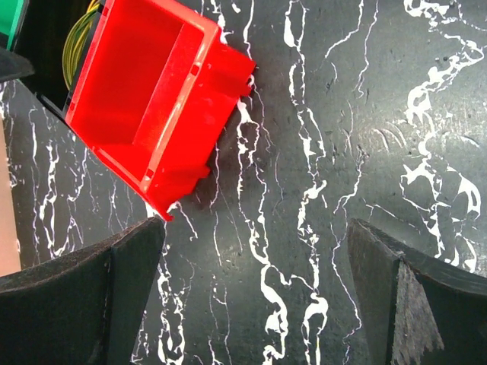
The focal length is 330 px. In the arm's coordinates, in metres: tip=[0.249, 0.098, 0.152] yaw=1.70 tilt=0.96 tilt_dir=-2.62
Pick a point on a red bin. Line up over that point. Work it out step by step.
Red bin: at (163, 83)
Spot straight below the gripper: (340, 204)
Error right in the picture ≈ -0.183 m
Error up in the picture ≈ 0.123 m
Picture right, in the arm's axes = (cos(yaw), sin(yaw)) = (cos(1.70), sin(1.70)) = (-0.129, 0.992)
Picture up, in the arm's axes = (-sin(yaw), cos(yaw)) = (-0.992, -0.129)
Move = error right × picture right + error up × picture up = -0.183 × (-0.129, 0.992) + 0.123 × (-0.992, -0.129) = (-0.098, -0.197) m
Goal = tip + move = (0.249, 0.098) + (-0.098, -0.197) = (0.151, -0.099) m
Length of the move = √((-0.098)² + (-0.197)²) = 0.220 m
Lined up before moving (within 0.02 m)? 0.220 ≥ 0.02, so no
